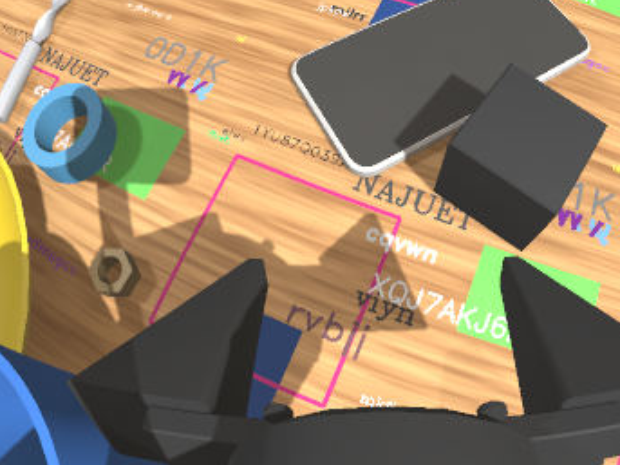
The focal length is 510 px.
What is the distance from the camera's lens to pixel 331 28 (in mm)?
254

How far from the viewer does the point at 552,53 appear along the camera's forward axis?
228mm

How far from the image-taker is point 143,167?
23.7 centimetres

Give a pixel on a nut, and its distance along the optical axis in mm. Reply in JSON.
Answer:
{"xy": [103, 268], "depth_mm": 218}

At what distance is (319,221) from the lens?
22.1 centimetres

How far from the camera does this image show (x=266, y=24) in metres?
0.259

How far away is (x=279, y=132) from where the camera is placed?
9.31 inches

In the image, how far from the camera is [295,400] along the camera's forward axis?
0.650 feet

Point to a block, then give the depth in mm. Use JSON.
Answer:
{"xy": [517, 156], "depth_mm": 170}

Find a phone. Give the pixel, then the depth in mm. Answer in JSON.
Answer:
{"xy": [432, 67], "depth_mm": 231}
